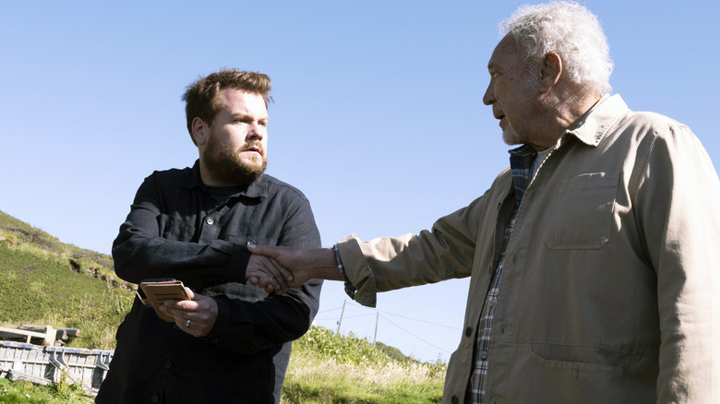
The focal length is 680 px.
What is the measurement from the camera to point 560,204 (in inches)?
102

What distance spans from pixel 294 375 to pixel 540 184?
12163 mm

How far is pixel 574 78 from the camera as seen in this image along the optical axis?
9.83 feet

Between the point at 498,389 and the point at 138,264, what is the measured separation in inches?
73.5

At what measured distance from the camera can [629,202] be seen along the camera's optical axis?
2422mm

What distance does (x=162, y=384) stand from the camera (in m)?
3.23

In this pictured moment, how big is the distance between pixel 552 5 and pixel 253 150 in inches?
69.5

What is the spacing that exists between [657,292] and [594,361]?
32 centimetres

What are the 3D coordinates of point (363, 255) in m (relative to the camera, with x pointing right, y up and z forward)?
(0.02, -0.27, 3.47)

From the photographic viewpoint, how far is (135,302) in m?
3.60

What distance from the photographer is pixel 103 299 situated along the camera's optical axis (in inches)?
845

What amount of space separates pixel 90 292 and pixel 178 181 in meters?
26.1

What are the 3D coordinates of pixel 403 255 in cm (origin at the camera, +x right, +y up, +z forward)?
(23, -27, 349)

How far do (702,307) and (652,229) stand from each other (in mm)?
306

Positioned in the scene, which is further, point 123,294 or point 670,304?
point 123,294

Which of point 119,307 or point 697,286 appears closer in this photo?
point 697,286

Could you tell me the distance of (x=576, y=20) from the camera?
3080 mm

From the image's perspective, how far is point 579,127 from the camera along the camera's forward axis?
2.76 metres

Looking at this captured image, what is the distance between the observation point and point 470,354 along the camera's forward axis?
107 inches

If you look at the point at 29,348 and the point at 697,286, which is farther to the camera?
the point at 29,348

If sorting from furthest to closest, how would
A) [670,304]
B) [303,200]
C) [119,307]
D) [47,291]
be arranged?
1. [47,291]
2. [119,307]
3. [303,200]
4. [670,304]

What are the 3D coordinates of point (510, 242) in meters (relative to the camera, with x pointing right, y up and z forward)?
(0.61, -0.16, 2.75)

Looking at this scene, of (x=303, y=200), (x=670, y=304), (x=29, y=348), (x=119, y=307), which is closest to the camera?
(x=670, y=304)
